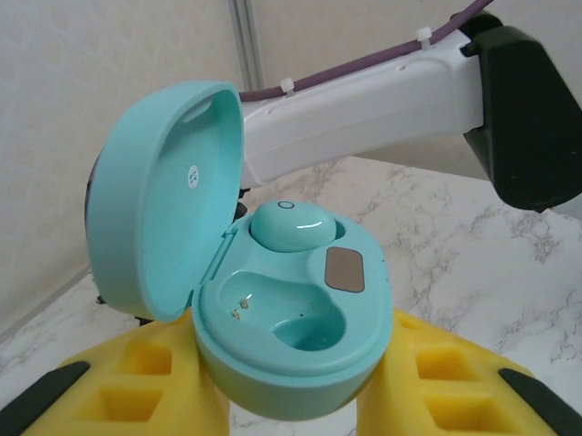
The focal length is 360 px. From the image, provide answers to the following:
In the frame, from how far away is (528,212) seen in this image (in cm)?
57.4

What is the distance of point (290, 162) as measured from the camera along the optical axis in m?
0.27

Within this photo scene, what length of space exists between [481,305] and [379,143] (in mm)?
308

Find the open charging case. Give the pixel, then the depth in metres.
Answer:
[301, 365], 0.057 metres

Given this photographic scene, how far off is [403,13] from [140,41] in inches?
17.89

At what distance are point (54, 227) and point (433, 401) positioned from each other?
0.61 m

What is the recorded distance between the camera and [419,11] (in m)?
0.62

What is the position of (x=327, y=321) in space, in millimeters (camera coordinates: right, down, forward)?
(7, 21, 72)

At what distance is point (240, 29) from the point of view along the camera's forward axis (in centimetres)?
77.9

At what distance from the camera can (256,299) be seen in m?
0.08

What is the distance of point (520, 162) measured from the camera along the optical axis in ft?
0.76

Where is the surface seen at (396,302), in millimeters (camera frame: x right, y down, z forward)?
(137, 110, 467)

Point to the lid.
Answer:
[163, 200]

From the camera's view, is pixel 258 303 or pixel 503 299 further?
pixel 503 299

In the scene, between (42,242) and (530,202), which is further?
(42,242)

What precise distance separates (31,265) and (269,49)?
0.63 metres

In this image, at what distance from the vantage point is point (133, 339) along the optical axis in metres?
0.07

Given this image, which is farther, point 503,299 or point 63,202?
point 63,202

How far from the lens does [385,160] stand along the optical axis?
0.81m
